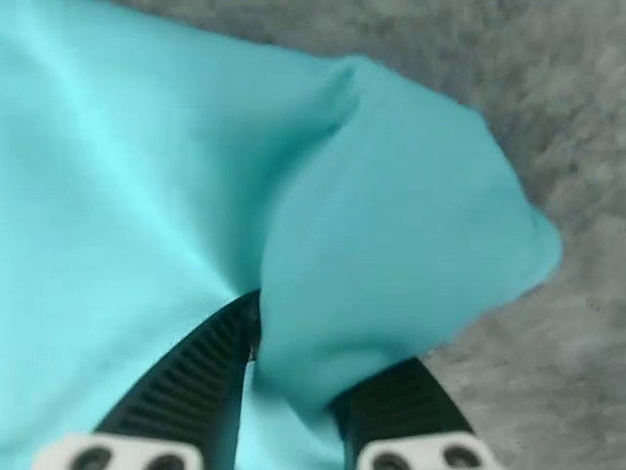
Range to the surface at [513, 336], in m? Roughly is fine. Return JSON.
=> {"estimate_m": 0.14}
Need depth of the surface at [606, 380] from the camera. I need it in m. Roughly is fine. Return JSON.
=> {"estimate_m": 0.14}
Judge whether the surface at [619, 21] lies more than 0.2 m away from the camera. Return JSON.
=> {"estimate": false}
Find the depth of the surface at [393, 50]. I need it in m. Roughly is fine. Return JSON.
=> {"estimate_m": 0.10}
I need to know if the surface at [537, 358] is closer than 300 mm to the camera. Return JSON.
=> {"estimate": true}
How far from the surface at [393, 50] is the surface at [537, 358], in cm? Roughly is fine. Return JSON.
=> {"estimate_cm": 10}
